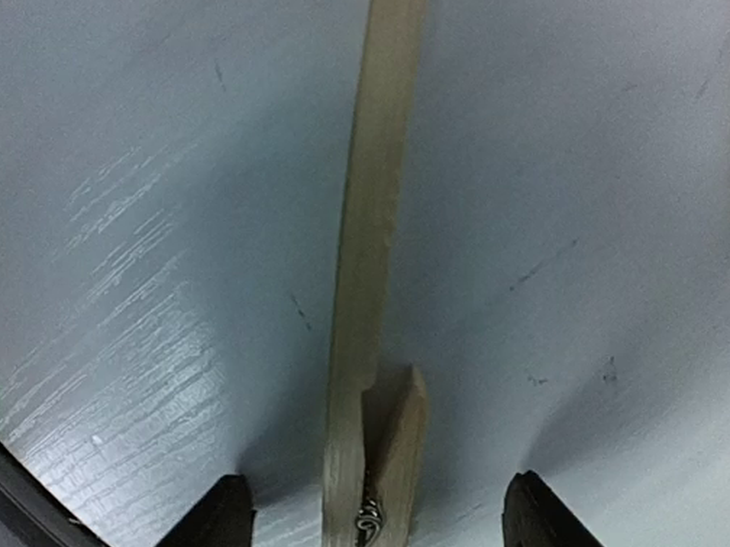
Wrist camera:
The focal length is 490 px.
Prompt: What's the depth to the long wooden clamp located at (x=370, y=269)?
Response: 7.9cm

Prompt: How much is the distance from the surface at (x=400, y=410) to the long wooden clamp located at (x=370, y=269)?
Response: 2.7cm

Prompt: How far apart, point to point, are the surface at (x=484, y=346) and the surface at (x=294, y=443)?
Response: 4.0cm

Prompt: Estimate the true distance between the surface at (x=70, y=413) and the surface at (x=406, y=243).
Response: 7.7cm

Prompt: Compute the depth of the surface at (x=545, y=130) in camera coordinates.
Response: 7.3cm

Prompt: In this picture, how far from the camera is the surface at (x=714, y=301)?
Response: 8.4cm

